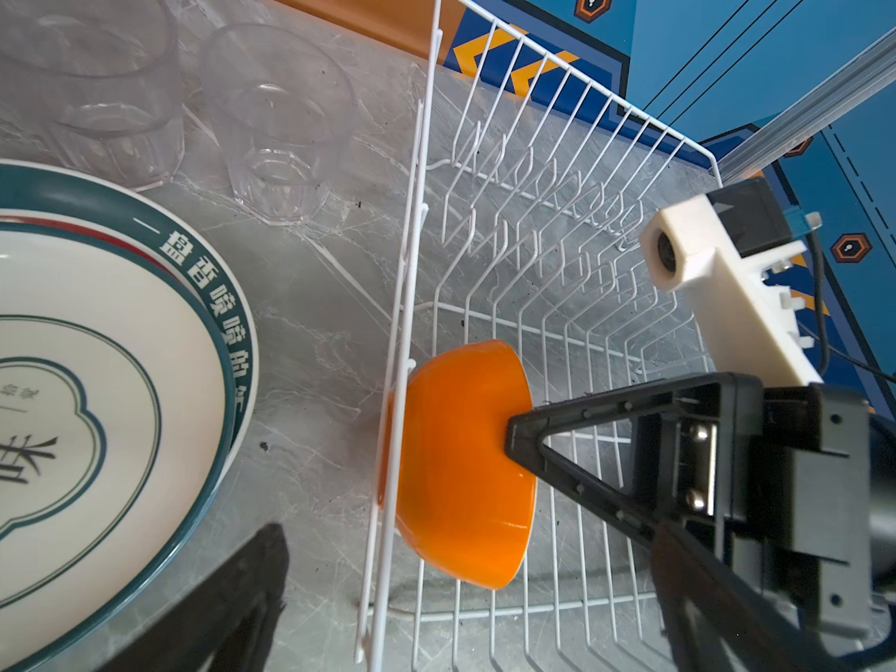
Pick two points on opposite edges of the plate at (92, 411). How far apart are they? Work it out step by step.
True size ≈ 16.5 cm
Edge pixels: (91, 239), (91, 628)
Apparent size = 628 − 239 = 389 px
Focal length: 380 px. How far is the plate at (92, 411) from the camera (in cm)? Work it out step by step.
Distance from the camera = focal length × true size ÷ apparent size = 380 × 16.5 ÷ 389 = 16.1 cm
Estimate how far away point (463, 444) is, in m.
0.16
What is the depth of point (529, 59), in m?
0.48
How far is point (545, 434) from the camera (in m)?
0.15
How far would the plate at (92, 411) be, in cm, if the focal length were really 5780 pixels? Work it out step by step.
Distance from the camera = focal length × true size ÷ apparent size = 5780 × 16.5 ÷ 389 = 245.2 cm
